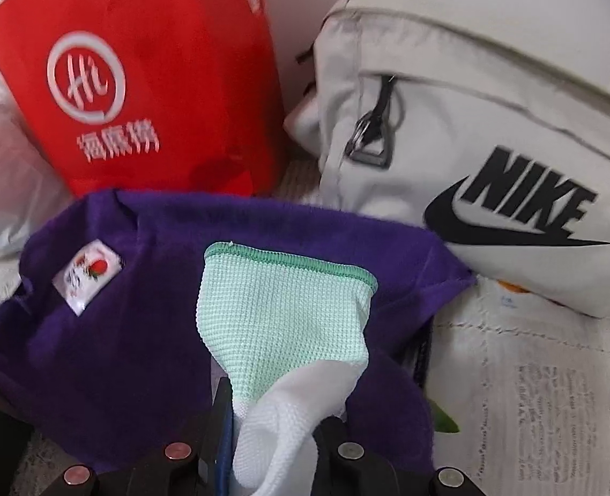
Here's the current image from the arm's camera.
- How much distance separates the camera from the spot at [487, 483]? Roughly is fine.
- approximately 130 mm
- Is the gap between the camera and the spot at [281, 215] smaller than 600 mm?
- yes
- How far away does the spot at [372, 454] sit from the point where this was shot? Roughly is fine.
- approximately 73 mm
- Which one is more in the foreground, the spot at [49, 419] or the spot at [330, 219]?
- the spot at [49, 419]
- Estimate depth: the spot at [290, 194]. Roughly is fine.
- approximately 310 mm
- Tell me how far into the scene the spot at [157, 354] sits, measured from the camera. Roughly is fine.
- approximately 197 mm
